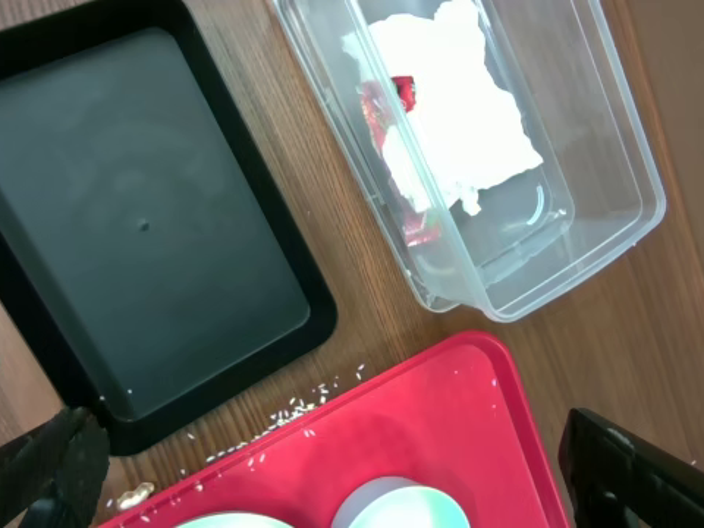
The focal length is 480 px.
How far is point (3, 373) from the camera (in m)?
0.318
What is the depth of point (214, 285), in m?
0.361
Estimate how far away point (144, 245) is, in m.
0.345
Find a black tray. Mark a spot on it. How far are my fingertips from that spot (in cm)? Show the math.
Where the fingertips would meet: pixel (328, 434), depth ≈ 9.5 cm
Black tray: pixel (66, 123), depth ≈ 32.8 cm
Forward = object depth - fingertip depth = 32.8 - 9.5 = 23.3 cm
Right of the fingertips ≈ -18.5 cm
Down from the fingertips ≈ -13.2 cm
Distance = √(forward² + right² + down²) = √(23.3² + (-18.5)² + (-13.2)²) = 32.5 cm
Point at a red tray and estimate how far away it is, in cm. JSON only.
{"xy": [431, 424], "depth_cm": 42.1}
